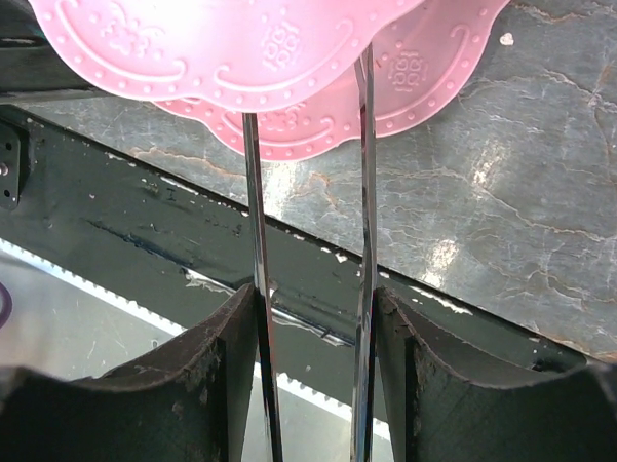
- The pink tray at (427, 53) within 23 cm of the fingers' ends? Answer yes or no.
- Yes
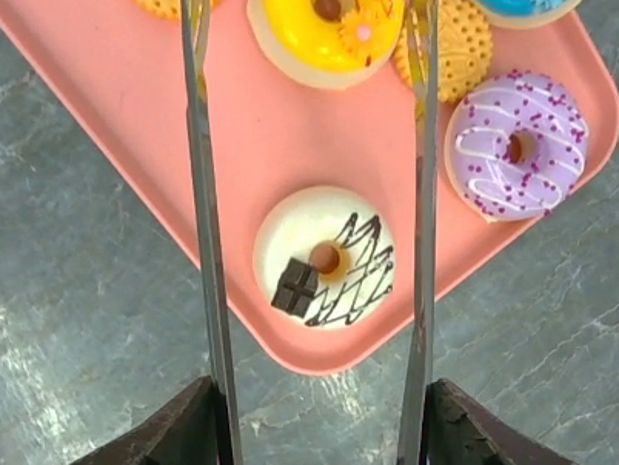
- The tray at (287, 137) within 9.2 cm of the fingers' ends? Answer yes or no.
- No
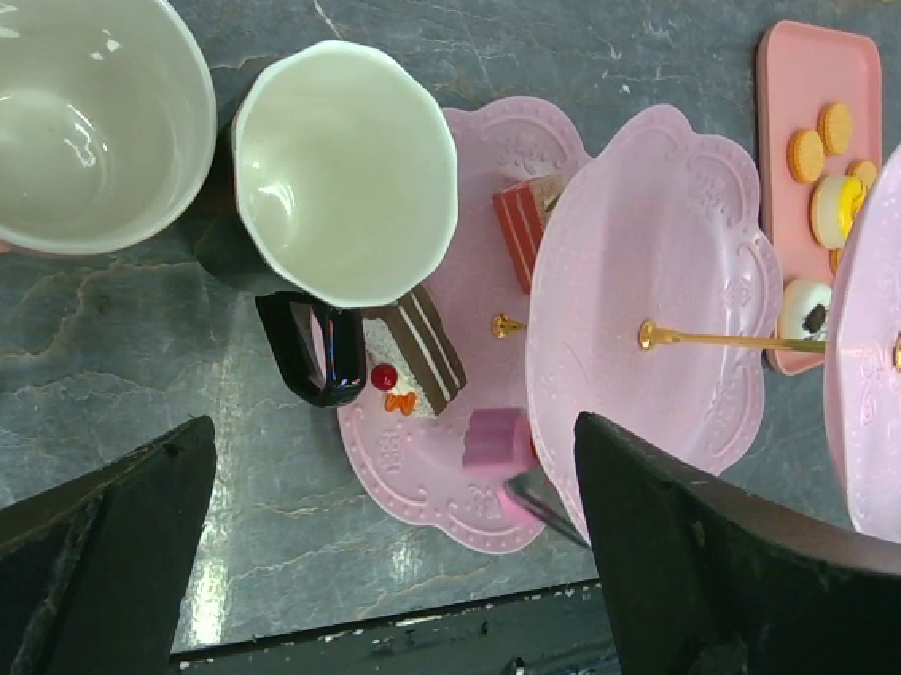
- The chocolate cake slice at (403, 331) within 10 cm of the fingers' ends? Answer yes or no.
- No
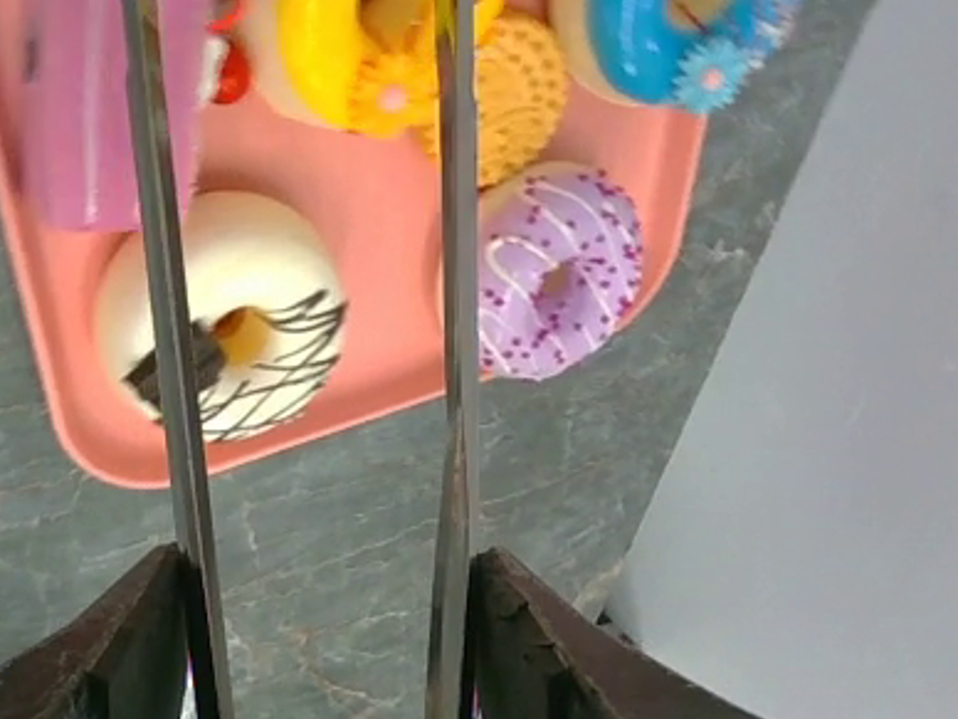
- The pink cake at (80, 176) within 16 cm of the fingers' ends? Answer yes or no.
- Yes
